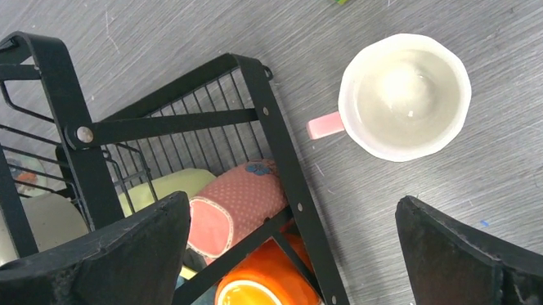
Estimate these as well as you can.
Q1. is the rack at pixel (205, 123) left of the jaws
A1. Yes.

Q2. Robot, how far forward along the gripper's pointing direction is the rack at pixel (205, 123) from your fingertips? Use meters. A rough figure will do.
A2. About 0.10 meters.

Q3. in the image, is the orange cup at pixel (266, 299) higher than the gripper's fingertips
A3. No.

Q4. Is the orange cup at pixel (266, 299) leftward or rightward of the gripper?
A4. Left.

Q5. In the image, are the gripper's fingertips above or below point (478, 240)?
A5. Above.

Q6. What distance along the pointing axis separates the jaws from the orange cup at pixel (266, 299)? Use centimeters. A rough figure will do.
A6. About 2 centimeters.

